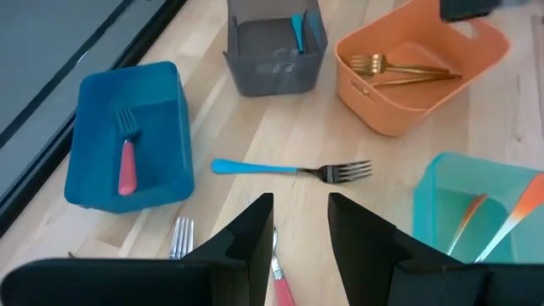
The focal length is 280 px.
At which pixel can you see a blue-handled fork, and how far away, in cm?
[289,170], 35.7 cm

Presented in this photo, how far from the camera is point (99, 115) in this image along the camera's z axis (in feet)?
1.246

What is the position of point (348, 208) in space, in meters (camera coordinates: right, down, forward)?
(0.024, 0.017, 0.089)

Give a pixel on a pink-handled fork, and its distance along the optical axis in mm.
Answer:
(126, 157), 321 mm

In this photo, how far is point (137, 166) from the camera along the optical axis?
0.374 meters

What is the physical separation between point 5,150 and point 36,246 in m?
1.465

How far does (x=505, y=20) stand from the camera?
482 millimetres

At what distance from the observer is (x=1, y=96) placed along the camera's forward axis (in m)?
1.545

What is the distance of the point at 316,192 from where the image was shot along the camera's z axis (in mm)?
347

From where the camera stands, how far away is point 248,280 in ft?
0.188

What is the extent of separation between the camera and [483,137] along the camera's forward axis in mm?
375

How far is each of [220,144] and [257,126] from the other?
0.190ft

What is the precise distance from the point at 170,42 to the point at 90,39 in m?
1.660

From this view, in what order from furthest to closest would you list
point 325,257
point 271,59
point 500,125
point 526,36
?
point 526,36, point 500,125, point 271,59, point 325,257

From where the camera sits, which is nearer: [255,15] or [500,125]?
[500,125]

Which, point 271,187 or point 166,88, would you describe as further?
point 166,88

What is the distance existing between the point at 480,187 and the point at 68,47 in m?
2.214

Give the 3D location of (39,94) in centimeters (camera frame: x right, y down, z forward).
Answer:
(-130.1, -33.7, 150.5)

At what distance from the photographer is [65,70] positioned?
5.168ft
